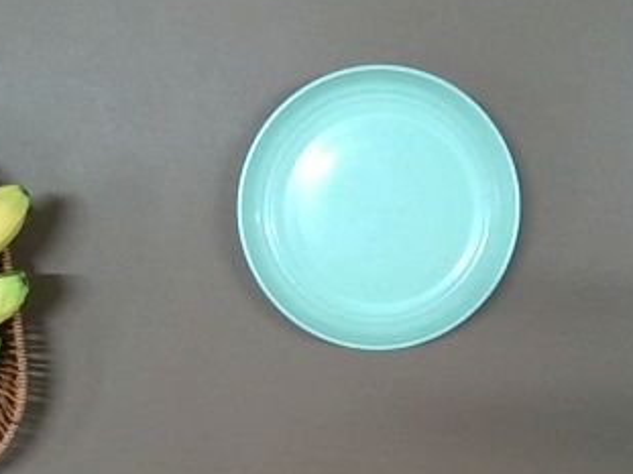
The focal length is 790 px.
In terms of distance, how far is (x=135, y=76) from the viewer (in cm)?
58.7

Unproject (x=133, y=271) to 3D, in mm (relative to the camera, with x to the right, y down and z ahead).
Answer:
(-137, 27, 597)

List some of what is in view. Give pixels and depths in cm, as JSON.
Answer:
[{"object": "pale mint-green plate", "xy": [379, 208], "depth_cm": 58.1}]

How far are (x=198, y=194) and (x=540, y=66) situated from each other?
26.1 centimetres

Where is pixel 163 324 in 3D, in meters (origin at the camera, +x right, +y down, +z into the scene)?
(-0.116, 0.067, 0.599)

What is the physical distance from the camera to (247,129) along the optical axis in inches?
23.06

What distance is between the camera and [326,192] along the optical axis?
1.911 feet

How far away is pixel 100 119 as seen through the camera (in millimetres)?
591

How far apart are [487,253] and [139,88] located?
277mm

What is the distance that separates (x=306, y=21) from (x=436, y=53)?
0.310 ft

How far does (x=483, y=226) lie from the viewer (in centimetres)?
57.0

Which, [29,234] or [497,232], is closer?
[497,232]

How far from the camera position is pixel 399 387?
1.938 feet

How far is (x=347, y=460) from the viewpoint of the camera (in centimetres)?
59.7

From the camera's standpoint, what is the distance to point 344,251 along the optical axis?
584 mm

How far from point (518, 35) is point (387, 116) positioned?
10.7cm
